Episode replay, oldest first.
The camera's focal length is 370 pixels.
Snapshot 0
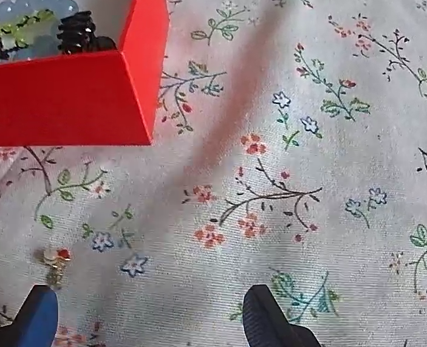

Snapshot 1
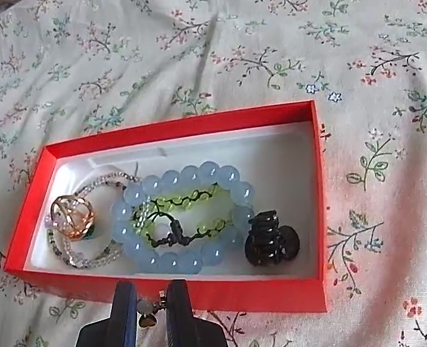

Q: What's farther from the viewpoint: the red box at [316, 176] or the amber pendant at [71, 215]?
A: Out of the red box at [316, 176] and the amber pendant at [71, 215], the one further from the camera is the amber pendant.
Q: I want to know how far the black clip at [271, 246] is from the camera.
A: The distance from the camera to the black clip at [271, 246] is 6.1 in.
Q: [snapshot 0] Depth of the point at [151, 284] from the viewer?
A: The point at [151, 284] is at a depth of 5.3 in.
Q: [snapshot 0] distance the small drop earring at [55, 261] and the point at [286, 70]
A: The real-world distance between the small drop earring at [55, 261] and the point at [286, 70] is approximately 5.6 in.
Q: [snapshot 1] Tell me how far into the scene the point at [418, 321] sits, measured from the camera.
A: The distance between the lens and the point at [418, 321] is 6.2 in.
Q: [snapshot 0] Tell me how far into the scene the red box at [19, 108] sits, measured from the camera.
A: The red box at [19, 108] has a depth from the camera of 5.6 in.
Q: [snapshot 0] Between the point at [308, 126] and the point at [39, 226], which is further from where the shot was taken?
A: Comparing how far the point at [39, 226] and the point at [308, 126] are from the camera, the farther is the point at [308, 126].
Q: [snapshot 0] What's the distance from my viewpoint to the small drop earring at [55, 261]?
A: The small drop earring at [55, 261] lies at roughly 5.5 in from the camera.
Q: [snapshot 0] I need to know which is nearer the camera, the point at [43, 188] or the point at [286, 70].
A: Between the point at [43, 188] and the point at [286, 70], the lens is nearest to the point at [43, 188].
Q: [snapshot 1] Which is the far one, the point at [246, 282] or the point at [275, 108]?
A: Between the point at [246, 282] and the point at [275, 108], the more distant from the lens is the point at [275, 108].
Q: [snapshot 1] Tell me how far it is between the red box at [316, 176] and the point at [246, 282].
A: Measured point to point, the red box at [316, 176] and the point at [246, 282] are 2.3 in apart.
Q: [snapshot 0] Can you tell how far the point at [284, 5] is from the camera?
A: The camera is separated from the point at [284, 5] by 8.5 in.
